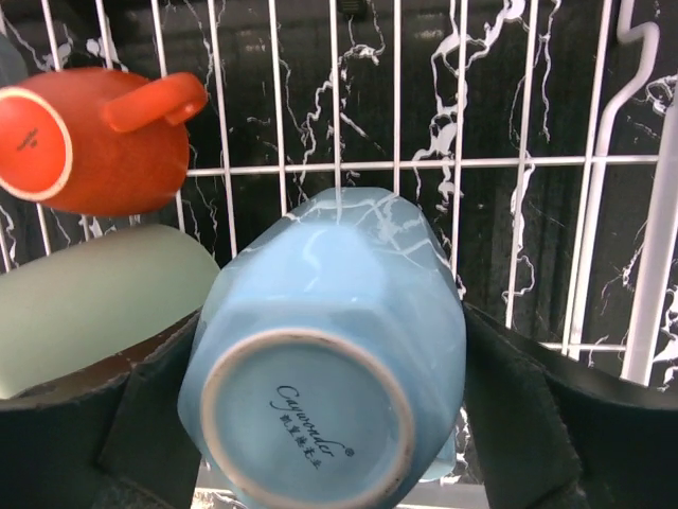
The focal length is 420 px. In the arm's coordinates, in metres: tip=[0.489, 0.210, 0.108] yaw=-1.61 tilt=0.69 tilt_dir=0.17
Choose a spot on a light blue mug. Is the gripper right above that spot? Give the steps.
Light blue mug: pixel (328, 361)
Going straight down, the gripper lands at: (338, 313)
Gap right in the image ~ 0.011 m, ignoring height (the point only appears left of the landing spot because of the viewpoint)
Gap up in the image ~ 0.012 m, ignoring height (the point only appears below the landing spot because of the viewpoint)
Image right, in the arm's axes = (cos(yaw), sin(yaw)) = (cos(-1.61), sin(-1.61)) = (-0.039, -0.999)
Image up, in the arm's axes = (-sin(yaw), cos(yaw)) = (0.999, -0.039)
Move = gap right * image right + gap up * image up = 0.011 * (-0.039, -0.999) + 0.012 * (0.999, -0.039) = (0.012, -0.011) m
New position = tip + move = (0.489, 0.210) + (0.012, -0.011) = (0.501, 0.199) m
Length of the move = sqrt(0.012**2 + (-0.011)**2) = 0.016 m
Lined up (within 0.02 m)? 0.016 < 0.02, so yes
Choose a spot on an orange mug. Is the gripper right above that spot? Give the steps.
Orange mug: pixel (90, 143)
Going straight down, the gripper lands at: (338, 313)
Gap right in the image ~ -0.087 m
Gap up in the image ~ 0.061 m
Image right, in the arm's axes = (cos(yaw), sin(yaw)) = (cos(-1.61), sin(-1.61)) = (-0.039, -0.999)
Image up, in the arm's axes = (-sin(yaw), cos(yaw)) = (0.999, -0.039)
Move = gap right * image right + gap up * image up = -0.087 * (-0.039, -0.999) + 0.061 * (0.999, -0.039) = (0.064, 0.085) m
New position = tip + move = (0.489, 0.210) + (0.064, 0.085) = (0.553, 0.295) m
Length of the move = sqrt(0.064**2 + 0.085**2) = 0.106 m
Lined up (within 0.02 m)? 0.106 >= 0.02, so no
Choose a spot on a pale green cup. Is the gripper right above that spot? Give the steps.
Pale green cup: pixel (95, 302)
Going straight down, the gripper lands at: (338, 313)
Gap right in the image ~ -0.078 m
Gap up in the image ~ 0.007 m
Image right, in the arm's axes = (cos(yaw), sin(yaw)) = (cos(-1.61), sin(-1.61)) = (-0.039, -0.999)
Image up, in the arm's axes = (-sin(yaw), cos(yaw)) = (0.999, -0.039)
Move = gap right * image right + gap up * image up = -0.078 * (-0.039, -0.999) + 0.007 * (0.999, -0.039) = (0.010, 0.078) m
New position = tip + move = (0.489, 0.210) + (0.010, 0.078) = (0.499, 0.288) m
Length of the move = sqrt(0.010**2 + 0.078**2) = 0.079 m
Lined up (within 0.02 m)? 0.079 >= 0.02, so no
